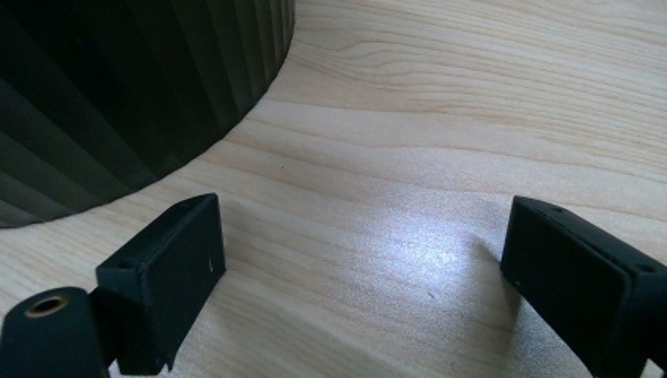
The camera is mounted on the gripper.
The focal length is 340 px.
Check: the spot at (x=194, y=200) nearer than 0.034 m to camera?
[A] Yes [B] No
[B]
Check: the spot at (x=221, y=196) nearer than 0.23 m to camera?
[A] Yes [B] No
[A]
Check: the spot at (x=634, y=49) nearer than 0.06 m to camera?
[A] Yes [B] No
[B]
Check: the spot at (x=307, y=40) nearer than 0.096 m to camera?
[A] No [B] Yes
[A]
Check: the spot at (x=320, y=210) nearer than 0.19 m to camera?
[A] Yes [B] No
[A]
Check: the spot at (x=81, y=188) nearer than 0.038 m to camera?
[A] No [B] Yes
[A]
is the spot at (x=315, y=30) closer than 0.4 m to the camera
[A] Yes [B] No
[A]
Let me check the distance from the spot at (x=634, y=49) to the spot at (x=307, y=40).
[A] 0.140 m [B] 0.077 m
[A]
